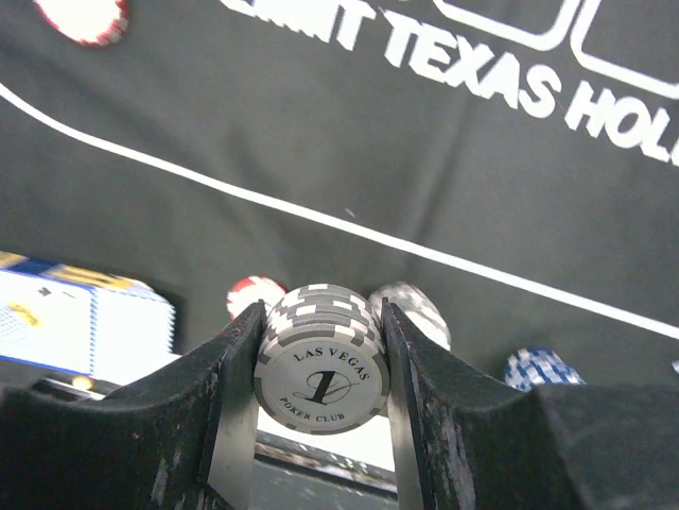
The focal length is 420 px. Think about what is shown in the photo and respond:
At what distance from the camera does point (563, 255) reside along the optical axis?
25.2 cm

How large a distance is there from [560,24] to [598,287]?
0.502ft

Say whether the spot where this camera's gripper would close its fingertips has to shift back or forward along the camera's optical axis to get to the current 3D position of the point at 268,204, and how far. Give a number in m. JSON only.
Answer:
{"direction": "forward", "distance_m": 0.100}

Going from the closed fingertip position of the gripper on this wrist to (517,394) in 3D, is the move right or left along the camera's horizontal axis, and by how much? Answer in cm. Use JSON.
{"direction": "right", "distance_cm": 3.5}

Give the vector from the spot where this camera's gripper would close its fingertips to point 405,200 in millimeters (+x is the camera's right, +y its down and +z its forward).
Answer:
(43, -53, 96)

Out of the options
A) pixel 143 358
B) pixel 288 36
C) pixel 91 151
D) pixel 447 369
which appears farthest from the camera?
pixel 143 358

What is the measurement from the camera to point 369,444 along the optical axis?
0.985 ft

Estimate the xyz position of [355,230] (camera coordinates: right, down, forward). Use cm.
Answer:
(0.8, -1.6, 25.2)

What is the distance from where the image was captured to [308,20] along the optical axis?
0.716 feet

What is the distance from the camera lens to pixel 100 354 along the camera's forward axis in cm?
26.2

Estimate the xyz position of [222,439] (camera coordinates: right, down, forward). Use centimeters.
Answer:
(-2.5, 3.8, 8.7)

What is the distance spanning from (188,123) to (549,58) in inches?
7.91

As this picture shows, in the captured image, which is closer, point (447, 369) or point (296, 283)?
point (447, 369)

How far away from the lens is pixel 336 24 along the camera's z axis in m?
0.22

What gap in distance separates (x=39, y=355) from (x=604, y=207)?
1.178 ft

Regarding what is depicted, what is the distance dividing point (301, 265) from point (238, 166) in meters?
0.07

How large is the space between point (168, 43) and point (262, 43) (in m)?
0.05

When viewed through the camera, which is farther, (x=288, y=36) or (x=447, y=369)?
(x=288, y=36)

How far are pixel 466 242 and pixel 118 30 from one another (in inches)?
8.97

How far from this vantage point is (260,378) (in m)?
0.12

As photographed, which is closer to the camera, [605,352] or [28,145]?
[28,145]

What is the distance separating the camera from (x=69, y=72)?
0.755 feet

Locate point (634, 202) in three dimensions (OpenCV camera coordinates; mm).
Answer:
(171, -32, 240)

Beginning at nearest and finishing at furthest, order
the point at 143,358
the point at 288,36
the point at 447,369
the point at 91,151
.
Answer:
1. the point at 447,369
2. the point at 288,36
3. the point at 91,151
4. the point at 143,358

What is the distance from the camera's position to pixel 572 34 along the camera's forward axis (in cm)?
21.5

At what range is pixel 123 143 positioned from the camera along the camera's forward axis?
0.790 feet

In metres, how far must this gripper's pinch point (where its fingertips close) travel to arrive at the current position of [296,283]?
0.12
